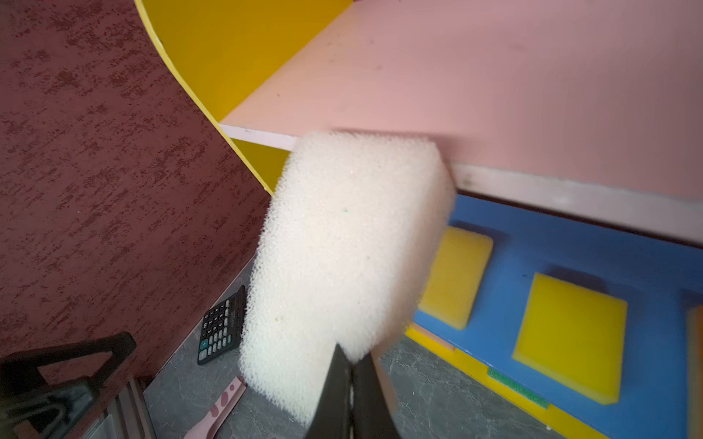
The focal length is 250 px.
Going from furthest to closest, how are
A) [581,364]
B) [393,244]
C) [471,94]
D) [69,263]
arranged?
[69,263] → [581,364] → [471,94] → [393,244]

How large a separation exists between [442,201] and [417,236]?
16 mm

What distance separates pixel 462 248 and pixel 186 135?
59.7 cm

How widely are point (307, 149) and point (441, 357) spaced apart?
16.11 inches

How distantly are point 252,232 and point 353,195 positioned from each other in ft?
2.332

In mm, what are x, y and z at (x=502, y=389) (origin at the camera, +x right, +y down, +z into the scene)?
(216, 229, 343)

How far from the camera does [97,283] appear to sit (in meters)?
0.500

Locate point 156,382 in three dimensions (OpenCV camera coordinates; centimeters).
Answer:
(-43.9, 36.5, 56.9)

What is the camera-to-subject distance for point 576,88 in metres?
0.088

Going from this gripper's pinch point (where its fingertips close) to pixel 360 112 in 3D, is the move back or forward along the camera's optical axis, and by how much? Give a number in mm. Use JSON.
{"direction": "forward", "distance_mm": 35}

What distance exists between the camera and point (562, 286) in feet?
0.824

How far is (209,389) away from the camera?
0.513 metres

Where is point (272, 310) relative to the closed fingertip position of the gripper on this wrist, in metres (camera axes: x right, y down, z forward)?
(-0.031, -0.010, 0.014)

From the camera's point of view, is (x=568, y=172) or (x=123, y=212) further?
(x=123, y=212)

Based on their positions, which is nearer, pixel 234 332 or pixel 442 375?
pixel 442 375

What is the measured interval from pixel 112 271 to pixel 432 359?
65.0 cm

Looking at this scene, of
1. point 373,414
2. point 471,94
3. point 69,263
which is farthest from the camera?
point 69,263

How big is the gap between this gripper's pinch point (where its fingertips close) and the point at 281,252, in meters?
0.047

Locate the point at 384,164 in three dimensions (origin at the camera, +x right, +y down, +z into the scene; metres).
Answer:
(0.014, -0.017, 0.092)

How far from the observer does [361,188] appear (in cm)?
9.5

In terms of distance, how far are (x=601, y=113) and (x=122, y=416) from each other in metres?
0.863

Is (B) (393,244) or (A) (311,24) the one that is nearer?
(B) (393,244)

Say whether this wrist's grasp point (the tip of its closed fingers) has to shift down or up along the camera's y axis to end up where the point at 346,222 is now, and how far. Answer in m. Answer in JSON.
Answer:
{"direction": "up", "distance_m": 0.047}

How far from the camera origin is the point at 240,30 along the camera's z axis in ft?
0.626

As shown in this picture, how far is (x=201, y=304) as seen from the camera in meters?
0.685

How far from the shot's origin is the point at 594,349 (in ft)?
0.710

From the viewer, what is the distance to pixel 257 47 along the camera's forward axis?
0.668 ft
